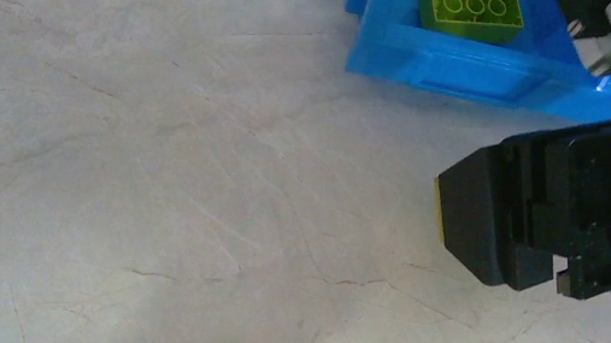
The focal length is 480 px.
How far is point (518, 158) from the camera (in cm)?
17.6
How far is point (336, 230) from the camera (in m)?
0.274
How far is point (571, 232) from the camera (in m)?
0.164
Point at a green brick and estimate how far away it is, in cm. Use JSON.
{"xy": [479, 11], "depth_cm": 30.8}
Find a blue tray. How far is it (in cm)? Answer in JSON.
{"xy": [535, 71], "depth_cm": 26.4}
